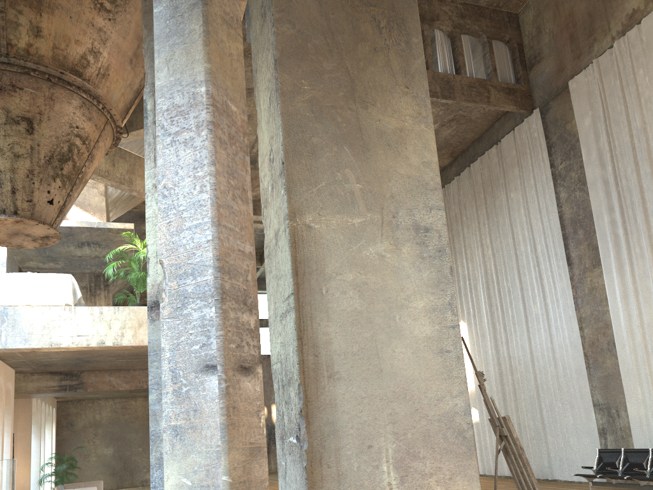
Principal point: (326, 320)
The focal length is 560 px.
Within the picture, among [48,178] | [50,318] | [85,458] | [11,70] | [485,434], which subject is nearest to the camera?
[11,70]

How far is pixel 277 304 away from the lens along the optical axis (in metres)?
3.56

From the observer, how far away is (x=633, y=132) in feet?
35.6

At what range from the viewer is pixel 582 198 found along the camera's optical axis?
12.3m

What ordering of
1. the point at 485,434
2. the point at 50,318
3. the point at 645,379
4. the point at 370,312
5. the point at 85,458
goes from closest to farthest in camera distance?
the point at 370,312 → the point at 50,318 → the point at 645,379 → the point at 485,434 → the point at 85,458

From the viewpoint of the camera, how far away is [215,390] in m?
2.24

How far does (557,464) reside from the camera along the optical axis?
12.9 metres

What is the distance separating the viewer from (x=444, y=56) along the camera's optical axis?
44.5 feet

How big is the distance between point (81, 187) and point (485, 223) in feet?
38.8

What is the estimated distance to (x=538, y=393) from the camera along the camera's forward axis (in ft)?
43.9

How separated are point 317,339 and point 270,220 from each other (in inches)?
38.0

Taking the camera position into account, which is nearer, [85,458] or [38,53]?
[38,53]

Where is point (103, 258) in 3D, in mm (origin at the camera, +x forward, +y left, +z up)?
(13685, 5442, 1516)

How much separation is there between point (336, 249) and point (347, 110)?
3.17 ft

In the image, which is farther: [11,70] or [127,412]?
[127,412]

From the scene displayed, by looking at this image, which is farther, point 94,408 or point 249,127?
point 94,408

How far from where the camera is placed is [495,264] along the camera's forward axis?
14.9 metres

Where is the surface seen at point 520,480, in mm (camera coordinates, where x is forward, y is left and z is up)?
(3847, -1328, -1097)

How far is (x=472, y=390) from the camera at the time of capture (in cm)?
1596

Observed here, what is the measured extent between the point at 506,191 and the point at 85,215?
10.2m

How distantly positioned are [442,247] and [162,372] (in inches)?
80.8

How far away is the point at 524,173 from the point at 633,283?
4331mm

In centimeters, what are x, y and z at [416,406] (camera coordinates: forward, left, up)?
(334, -54, -51)
